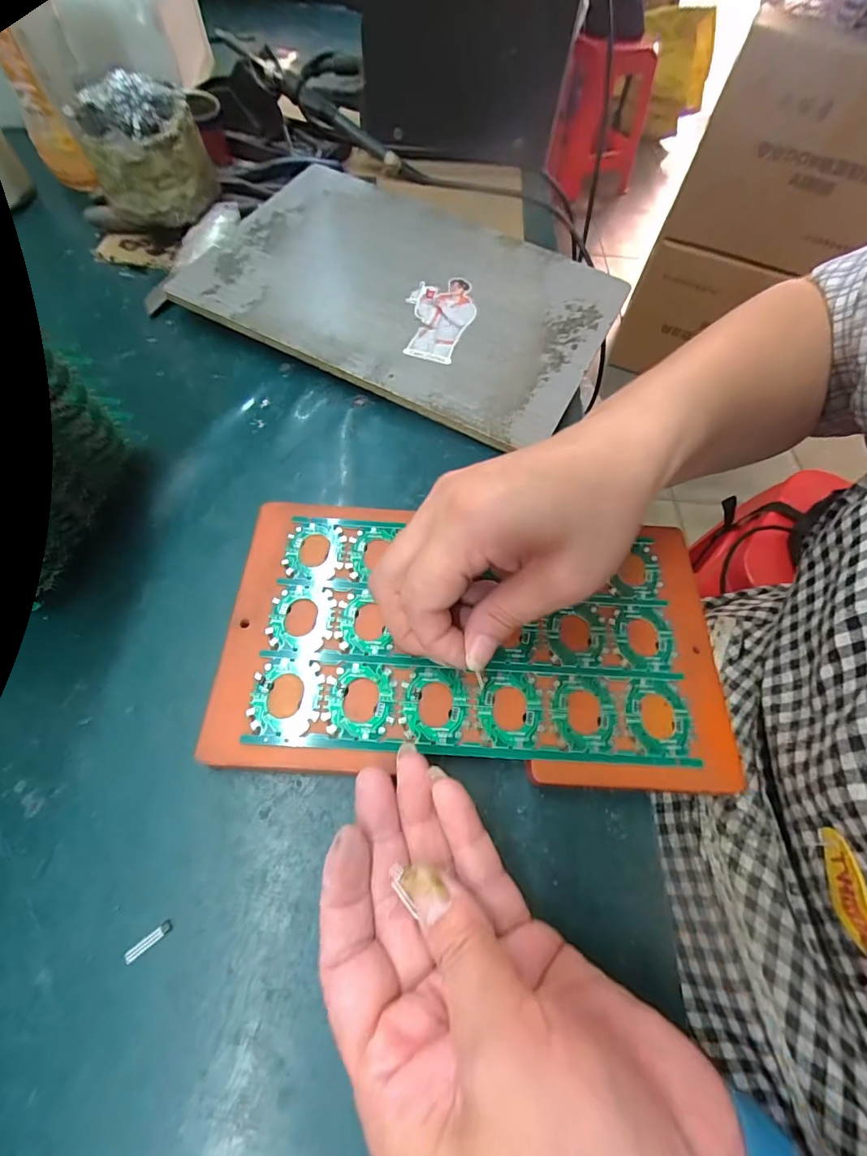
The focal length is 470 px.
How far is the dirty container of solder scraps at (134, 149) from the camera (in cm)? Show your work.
Edge pixels: (136, 72), (136, 230)
Physical size ~ 12.0 cm
Apparent size = 230 - 72 = 158 px
Depth = focal length * physical size / apparent size = 470 * 12.0 / 158 = 35.7 cm
